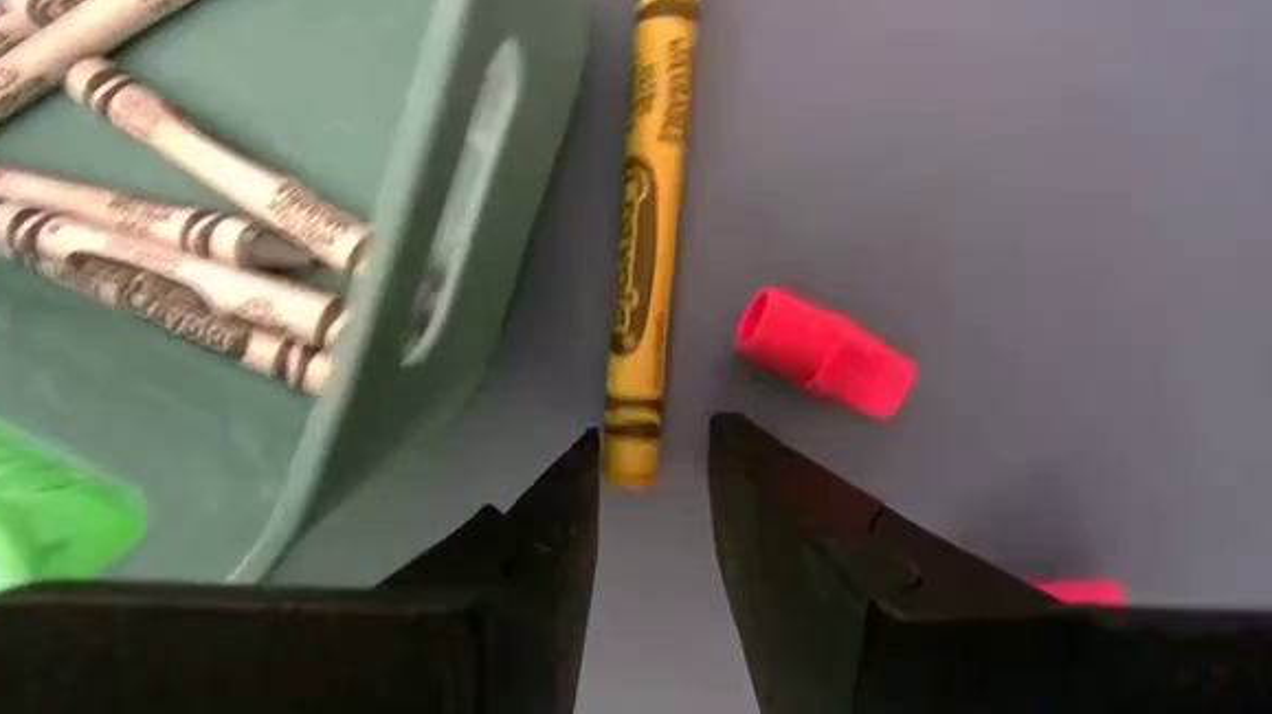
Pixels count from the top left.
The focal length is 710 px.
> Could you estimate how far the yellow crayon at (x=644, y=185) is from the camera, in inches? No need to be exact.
~4 in
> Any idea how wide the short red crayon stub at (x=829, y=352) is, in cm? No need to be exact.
~1 cm
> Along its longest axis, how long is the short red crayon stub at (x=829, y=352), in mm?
~25 mm
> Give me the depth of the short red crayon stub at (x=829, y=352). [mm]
~96 mm
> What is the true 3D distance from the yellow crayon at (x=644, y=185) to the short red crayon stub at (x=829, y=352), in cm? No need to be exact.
~3 cm
